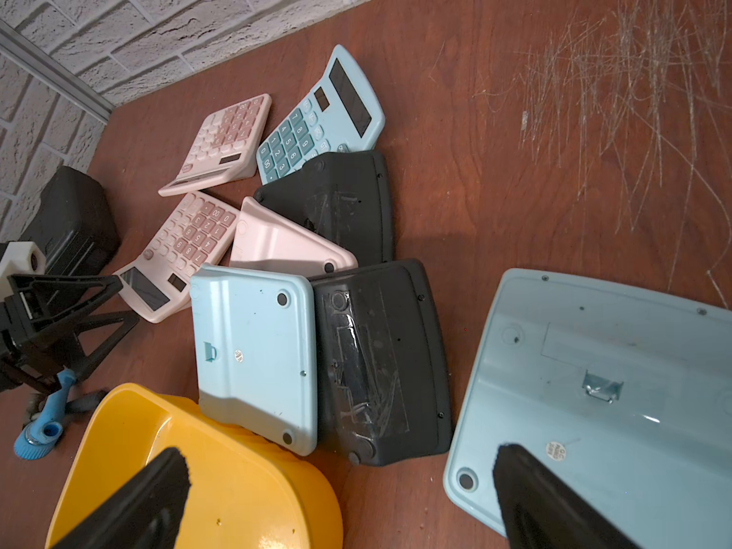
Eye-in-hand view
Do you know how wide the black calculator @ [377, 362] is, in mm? 84 mm
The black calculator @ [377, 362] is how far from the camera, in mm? 198 mm
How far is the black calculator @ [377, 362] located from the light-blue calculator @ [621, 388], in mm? 125 mm
